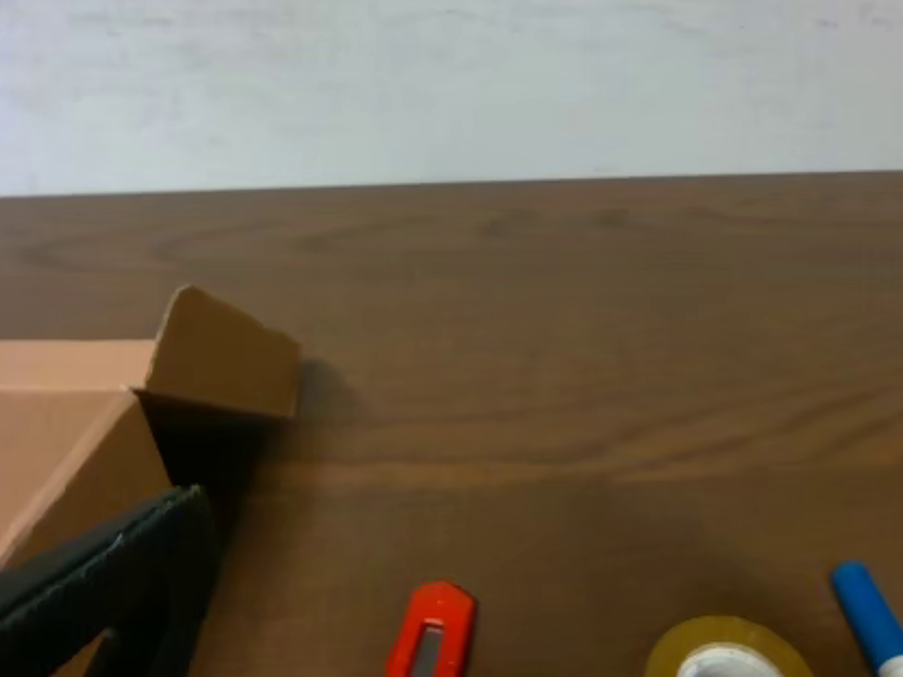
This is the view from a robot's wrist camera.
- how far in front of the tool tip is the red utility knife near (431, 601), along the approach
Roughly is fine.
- 12 cm ahead.
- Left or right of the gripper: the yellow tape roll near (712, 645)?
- The yellow tape roll near (712, 645)? right.
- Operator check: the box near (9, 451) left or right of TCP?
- That's left.
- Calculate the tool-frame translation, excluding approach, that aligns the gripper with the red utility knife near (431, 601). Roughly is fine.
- You'd move 5 cm left and 15 cm down.
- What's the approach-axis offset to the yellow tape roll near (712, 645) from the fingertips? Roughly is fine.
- Around 9 cm forward.
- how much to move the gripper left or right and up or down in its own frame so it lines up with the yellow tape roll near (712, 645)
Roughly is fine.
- Move 5 cm right and 14 cm down.
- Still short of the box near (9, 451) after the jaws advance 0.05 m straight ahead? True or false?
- True
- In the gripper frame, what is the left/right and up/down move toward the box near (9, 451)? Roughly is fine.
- You'd move 19 cm left and 8 cm down.
